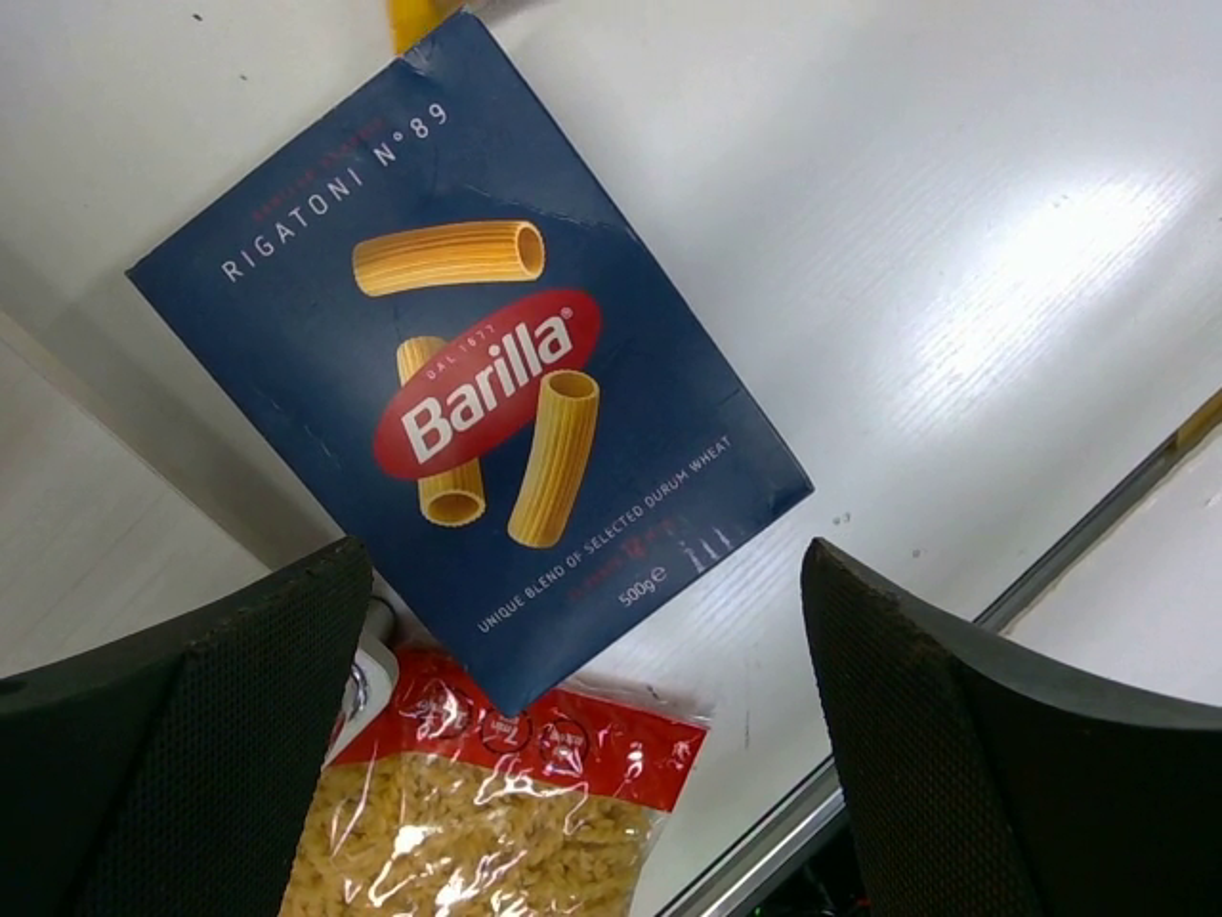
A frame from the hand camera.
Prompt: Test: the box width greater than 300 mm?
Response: nope

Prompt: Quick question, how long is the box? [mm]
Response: 191 mm

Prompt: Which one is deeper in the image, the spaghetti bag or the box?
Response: the spaghetti bag

